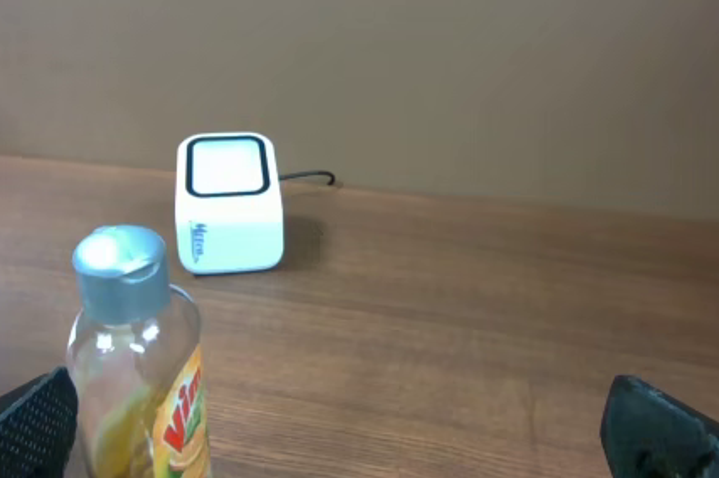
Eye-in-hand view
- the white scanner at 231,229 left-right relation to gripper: left
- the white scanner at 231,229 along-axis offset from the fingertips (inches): 13.1
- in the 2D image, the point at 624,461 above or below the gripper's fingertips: below
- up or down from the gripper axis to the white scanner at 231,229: down
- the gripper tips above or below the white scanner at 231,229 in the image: below
